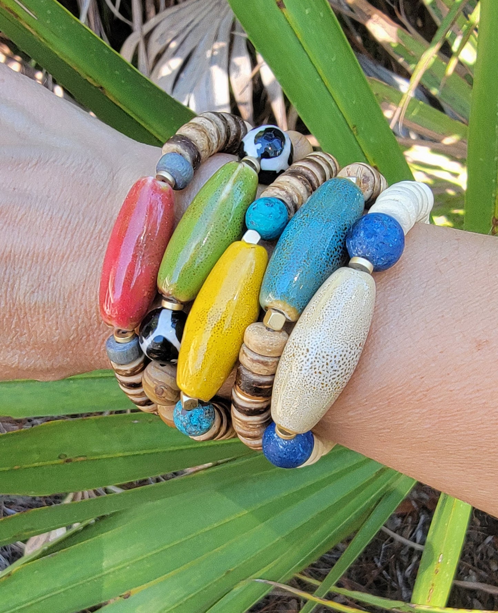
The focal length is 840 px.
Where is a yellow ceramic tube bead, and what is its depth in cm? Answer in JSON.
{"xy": [221, 319], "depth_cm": 19.8}
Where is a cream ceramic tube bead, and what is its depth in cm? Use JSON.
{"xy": [323, 350], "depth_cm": 18.7}
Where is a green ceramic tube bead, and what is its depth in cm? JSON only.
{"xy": [206, 231], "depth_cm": 20.5}
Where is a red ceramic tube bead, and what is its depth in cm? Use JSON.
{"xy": [136, 252], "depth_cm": 20.7}
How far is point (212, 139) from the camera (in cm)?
22.6
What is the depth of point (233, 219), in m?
0.208
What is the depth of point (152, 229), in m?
0.209
